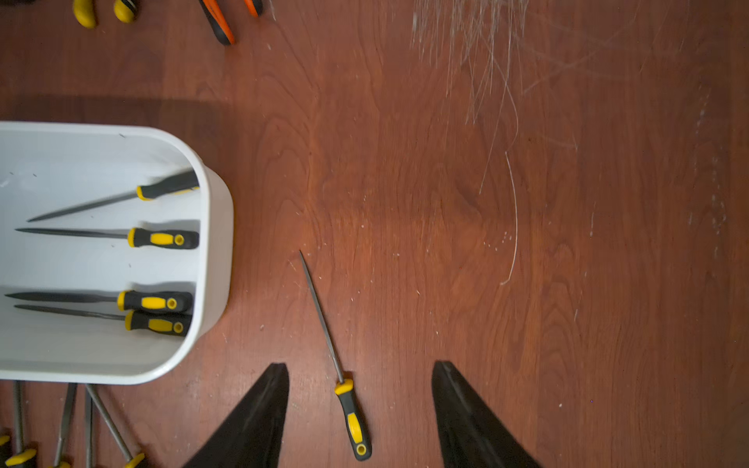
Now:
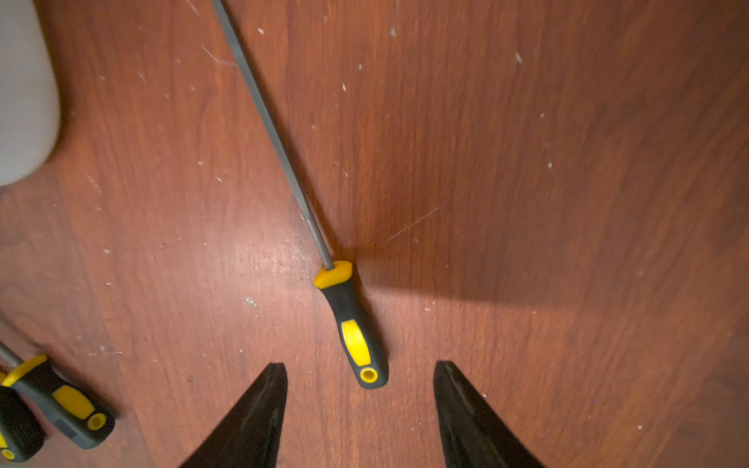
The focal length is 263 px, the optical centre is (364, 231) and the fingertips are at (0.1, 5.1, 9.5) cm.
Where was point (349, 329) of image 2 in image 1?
[351, 418]
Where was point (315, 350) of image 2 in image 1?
[328, 439]
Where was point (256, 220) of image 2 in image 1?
[306, 357]
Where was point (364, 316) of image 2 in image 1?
[359, 412]
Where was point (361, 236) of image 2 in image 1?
[357, 365]
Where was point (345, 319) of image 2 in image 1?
[349, 412]
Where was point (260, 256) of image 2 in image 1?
[304, 377]
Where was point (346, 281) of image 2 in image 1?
[349, 391]
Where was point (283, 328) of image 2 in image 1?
[311, 423]
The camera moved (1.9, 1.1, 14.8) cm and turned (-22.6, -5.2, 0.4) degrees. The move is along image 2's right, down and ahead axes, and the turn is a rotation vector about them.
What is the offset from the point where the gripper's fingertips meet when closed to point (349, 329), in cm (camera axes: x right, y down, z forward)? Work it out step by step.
Match in image 1: (351, 418)
Lens distortion: small, but non-square pixels can throw off triangulation
Depth ≈ 11.5 cm
Right of the camera ≈ -0.6 cm
Down from the camera ≈ 4.0 cm
Offset = (right, down, depth) − fingertips = (-0.6, 4.0, 11.5) − (0.1, 5.1, 9.5) = (-0.7, -1.1, 2.0) cm
Between the fingers? no
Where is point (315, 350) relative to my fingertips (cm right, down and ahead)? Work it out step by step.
Match in image 1: (328, 439)
Lens distortion: small, but non-square pixels can throw off triangulation
Depth ≈ 13.8 cm
Right of the camera ≈ -2.6 cm
Down from the camera ≈ 5.8 cm
Offset = (right, down, depth) − fingertips = (-2.6, 5.8, 13.8) − (0.1, 5.1, 9.5) = (-2.7, 0.7, 4.3) cm
Between the fingers? no
